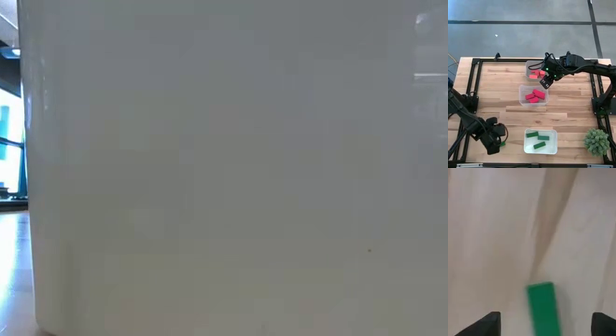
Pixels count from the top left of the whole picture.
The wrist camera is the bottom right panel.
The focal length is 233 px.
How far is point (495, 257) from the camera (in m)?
0.22
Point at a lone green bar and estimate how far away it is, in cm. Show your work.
Position in the image: (544, 323)
Edge pixels: (533, 325), (559, 321)
Span in the image = √((559 - 533)² + (325 - 321)²) = 26 px
Real span ≈ 2.6 cm
Depth = focal length × real span / span in the image = 233 × 2.6 / 26 = 23.3 cm
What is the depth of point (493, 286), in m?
0.23
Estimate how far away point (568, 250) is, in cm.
23.5
